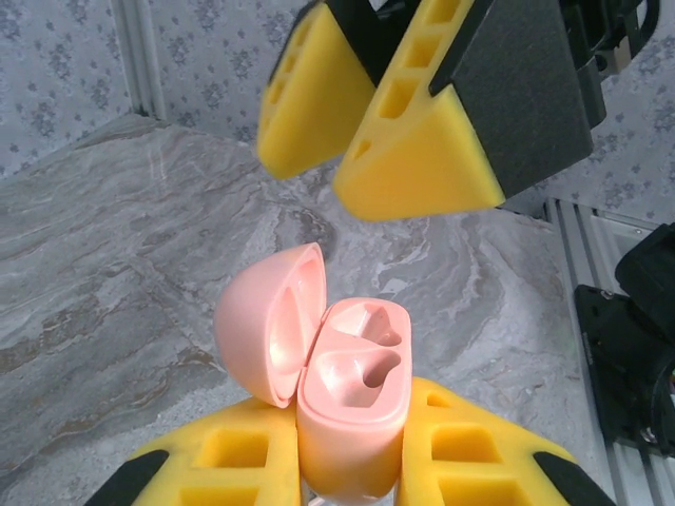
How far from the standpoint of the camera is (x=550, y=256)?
1.811 ft

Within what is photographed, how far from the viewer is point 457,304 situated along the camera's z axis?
1.519 feet

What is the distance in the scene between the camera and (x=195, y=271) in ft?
1.47

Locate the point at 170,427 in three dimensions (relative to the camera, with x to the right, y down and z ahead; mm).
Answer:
(-134, 136, 320)

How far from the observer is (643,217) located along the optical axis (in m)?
0.65

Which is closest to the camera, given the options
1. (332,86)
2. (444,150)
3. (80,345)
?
(444,150)

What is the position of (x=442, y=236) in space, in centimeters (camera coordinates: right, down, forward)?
(13.3, -2.3, 55.4)

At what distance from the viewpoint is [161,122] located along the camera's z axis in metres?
0.70

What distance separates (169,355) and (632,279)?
0.42m

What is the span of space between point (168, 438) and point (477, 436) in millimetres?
51

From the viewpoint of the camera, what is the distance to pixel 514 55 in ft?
0.29

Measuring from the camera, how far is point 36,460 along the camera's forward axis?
11.46 inches

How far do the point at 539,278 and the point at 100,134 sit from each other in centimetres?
67.6

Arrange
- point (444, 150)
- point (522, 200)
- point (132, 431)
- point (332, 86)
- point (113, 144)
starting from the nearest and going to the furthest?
point (444, 150)
point (332, 86)
point (132, 431)
point (113, 144)
point (522, 200)

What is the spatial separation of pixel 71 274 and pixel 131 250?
0.206 feet

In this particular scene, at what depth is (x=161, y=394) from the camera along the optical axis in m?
0.34

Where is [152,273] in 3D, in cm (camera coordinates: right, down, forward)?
(-20.2, 2.1, 43.8)

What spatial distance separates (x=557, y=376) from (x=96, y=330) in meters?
0.44

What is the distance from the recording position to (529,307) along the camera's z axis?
0.47m

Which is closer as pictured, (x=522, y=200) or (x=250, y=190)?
(x=250, y=190)

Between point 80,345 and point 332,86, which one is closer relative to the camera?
point 332,86

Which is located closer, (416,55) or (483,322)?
(416,55)
